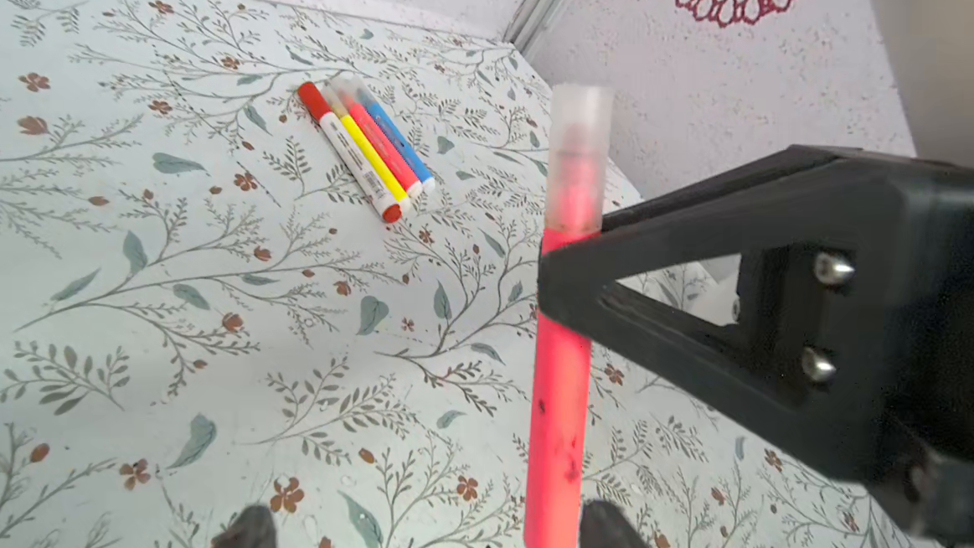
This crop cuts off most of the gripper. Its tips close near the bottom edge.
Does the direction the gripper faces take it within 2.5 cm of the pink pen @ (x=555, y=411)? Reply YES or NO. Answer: NO
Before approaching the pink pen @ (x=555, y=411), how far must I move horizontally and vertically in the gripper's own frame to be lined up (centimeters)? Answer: right by 3.5, then down by 3.0
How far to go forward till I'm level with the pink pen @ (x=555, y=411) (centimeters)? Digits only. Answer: 5.6
